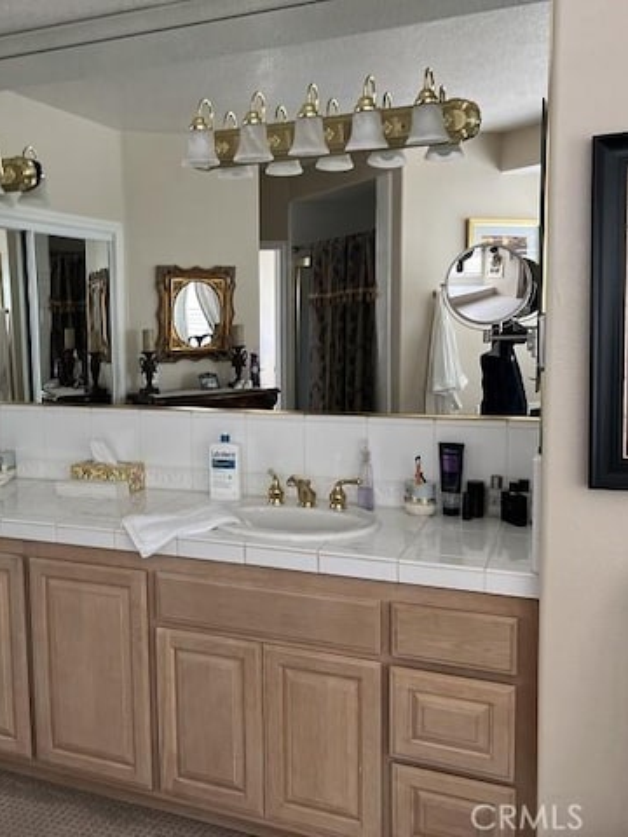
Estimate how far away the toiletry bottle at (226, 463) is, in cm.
272.9
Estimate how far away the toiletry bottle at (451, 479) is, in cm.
245.1
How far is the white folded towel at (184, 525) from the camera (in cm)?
234.4
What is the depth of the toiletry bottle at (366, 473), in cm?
259.4
